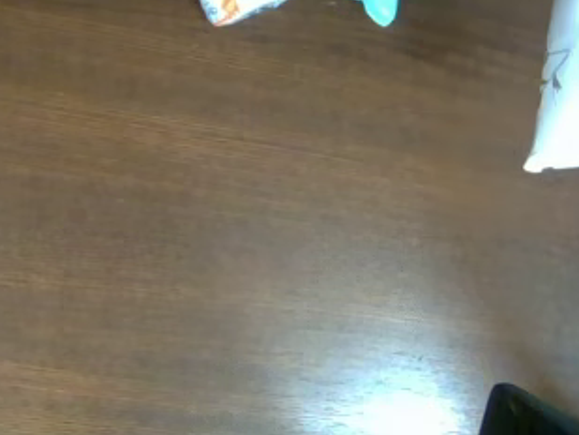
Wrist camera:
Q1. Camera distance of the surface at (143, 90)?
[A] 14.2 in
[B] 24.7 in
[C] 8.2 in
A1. [A]

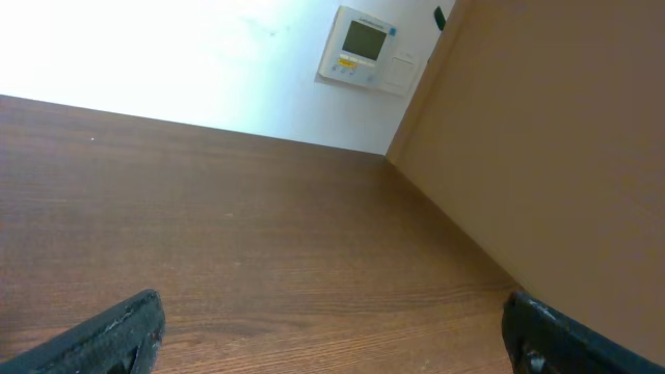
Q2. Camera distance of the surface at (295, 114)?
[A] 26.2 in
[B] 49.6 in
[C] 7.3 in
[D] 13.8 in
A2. [A]

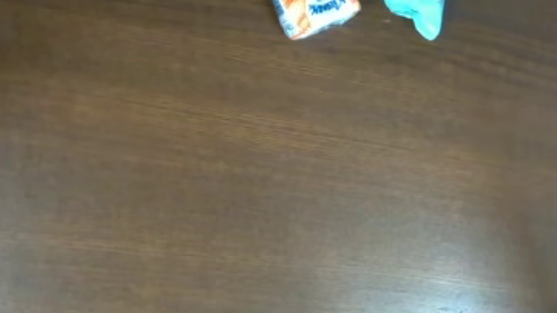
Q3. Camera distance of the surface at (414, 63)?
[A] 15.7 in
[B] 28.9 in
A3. [A]

